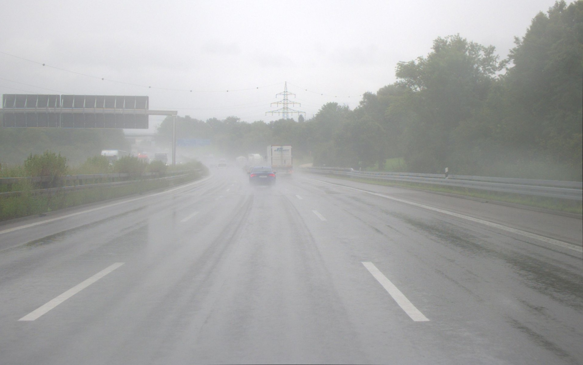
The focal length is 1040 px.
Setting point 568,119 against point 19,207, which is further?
point 568,119

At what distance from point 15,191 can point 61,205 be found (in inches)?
123

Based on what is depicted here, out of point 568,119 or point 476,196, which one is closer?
point 476,196

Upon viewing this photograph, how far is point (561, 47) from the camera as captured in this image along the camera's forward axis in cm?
7275

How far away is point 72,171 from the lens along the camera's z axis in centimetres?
3673

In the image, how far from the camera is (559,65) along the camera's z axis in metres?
71.8

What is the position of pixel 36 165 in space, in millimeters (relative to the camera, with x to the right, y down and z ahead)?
(-8821, -483, 36286)

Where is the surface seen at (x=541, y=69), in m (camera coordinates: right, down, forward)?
(19.17, -8.28, 79.19)

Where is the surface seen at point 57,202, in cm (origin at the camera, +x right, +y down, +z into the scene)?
(-748, 77, 3354)

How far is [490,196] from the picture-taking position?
41883 mm

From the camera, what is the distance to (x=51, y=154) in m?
36.7

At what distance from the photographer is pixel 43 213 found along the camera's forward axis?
31798mm

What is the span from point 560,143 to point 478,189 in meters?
19.3

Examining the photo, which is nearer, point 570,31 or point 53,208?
point 53,208

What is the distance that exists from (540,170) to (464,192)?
530 inches

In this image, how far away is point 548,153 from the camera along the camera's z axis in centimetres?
6513

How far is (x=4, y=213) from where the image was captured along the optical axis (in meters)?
27.1

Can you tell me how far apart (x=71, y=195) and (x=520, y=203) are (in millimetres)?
15725

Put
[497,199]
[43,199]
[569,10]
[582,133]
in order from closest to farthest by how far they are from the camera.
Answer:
[43,199] → [497,199] → [582,133] → [569,10]

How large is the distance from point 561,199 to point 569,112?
4127 centimetres

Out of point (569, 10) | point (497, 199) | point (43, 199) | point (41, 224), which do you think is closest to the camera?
point (41, 224)

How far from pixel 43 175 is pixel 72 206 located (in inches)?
63.0

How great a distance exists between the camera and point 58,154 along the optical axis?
3656 centimetres
